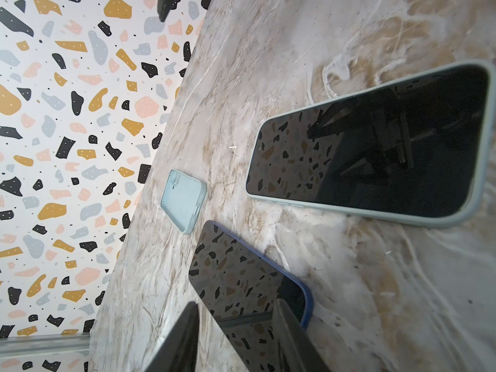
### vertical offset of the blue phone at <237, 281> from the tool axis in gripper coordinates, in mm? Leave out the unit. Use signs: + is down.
57

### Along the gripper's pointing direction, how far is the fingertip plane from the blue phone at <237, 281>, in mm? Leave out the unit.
67

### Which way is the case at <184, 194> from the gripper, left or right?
left

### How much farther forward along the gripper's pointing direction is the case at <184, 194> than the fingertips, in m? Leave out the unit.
0.231

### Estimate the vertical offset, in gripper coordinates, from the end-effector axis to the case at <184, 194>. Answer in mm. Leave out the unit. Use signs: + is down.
62

